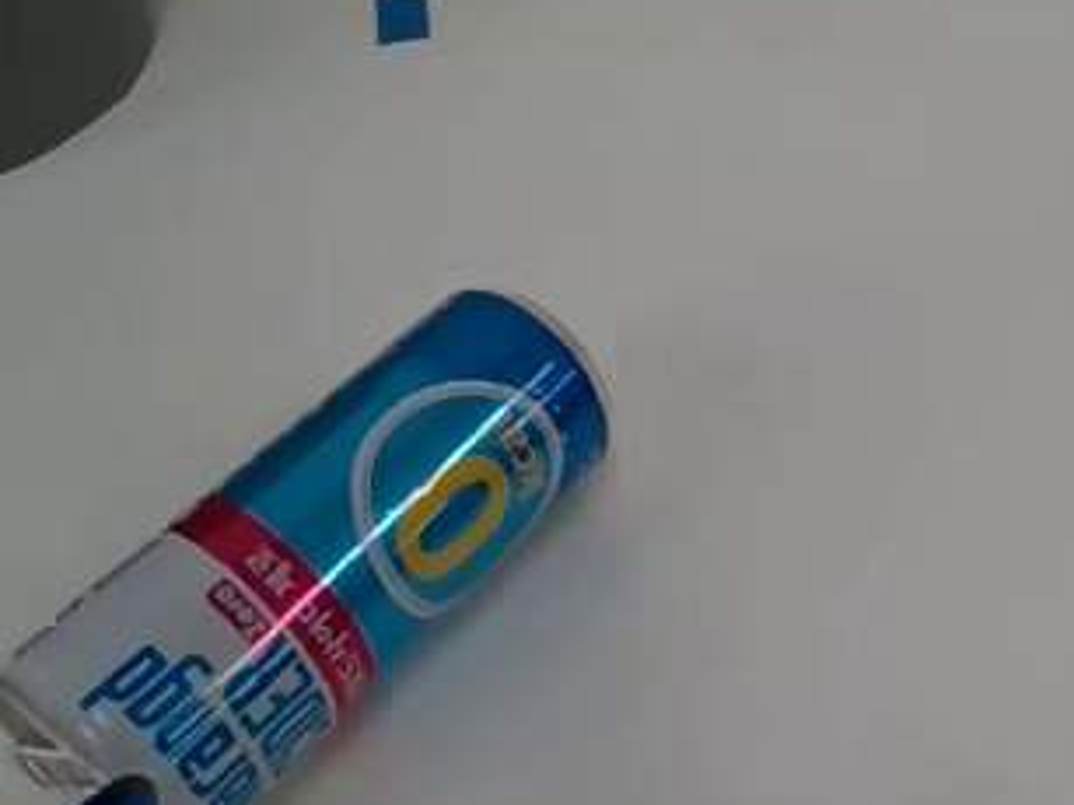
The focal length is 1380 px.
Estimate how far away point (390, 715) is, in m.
0.29
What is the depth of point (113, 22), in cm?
45.9
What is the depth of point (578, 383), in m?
0.30
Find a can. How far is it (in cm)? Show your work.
Pixel: (302, 575)
Edge pixels: (231, 477), (393, 669)
Size in pixels = √((393 - 231)² + (669 - 477)²) = 251 px
Physical size ≈ 5.0 cm
Depth = focal length × physical size / size in pixels = 1380 × 5.0 / 251 = 27.5 cm
